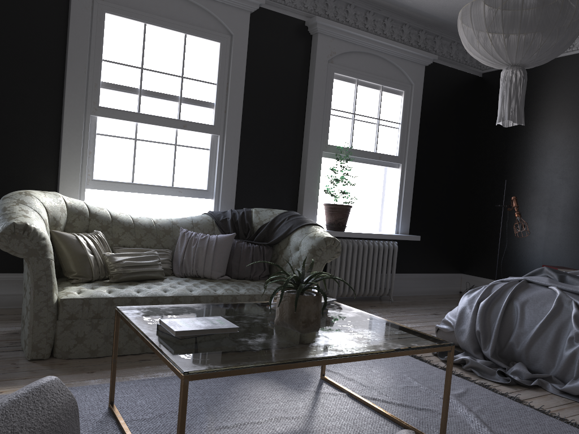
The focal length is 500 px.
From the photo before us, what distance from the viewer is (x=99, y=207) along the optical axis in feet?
15.0

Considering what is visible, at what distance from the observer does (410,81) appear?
700 centimetres

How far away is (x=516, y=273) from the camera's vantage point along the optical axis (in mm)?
7251

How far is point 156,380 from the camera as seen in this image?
3.21m

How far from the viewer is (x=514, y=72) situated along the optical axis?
3274 millimetres

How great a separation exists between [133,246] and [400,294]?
4.18 m

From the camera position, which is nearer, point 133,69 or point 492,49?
point 492,49

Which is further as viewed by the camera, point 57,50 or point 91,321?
point 57,50

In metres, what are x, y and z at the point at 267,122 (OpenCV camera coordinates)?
(-0.27, -1.25, 6.01)

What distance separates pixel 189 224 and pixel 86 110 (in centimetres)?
148

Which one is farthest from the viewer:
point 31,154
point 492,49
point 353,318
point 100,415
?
point 31,154

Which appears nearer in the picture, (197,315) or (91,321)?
(197,315)

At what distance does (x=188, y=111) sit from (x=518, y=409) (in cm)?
415

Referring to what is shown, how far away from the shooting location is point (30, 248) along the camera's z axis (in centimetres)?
331

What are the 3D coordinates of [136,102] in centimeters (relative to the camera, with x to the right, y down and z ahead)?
(-156, -127, 512)

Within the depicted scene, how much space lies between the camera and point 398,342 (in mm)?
2490

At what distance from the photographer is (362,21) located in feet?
21.6

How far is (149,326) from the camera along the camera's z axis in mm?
2378

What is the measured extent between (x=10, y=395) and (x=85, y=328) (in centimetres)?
279

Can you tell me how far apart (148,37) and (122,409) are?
12.6 feet

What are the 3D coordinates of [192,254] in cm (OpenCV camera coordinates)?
(-89, 25, 460)

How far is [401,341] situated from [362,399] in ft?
2.61

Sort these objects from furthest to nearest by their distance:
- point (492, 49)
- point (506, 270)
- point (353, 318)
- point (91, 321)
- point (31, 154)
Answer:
point (506, 270) → point (31, 154) → point (91, 321) → point (492, 49) → point (353, 318)
